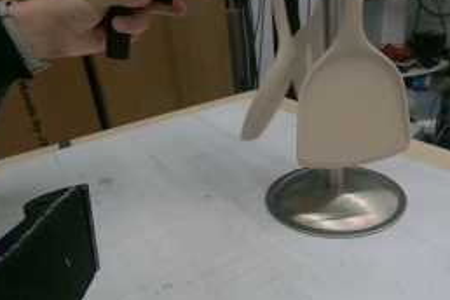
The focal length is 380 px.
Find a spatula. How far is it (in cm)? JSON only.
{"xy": [351, 107], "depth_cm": 31.5}
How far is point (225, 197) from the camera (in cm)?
44.2
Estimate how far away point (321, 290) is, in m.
0.300
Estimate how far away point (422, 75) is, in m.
2.757
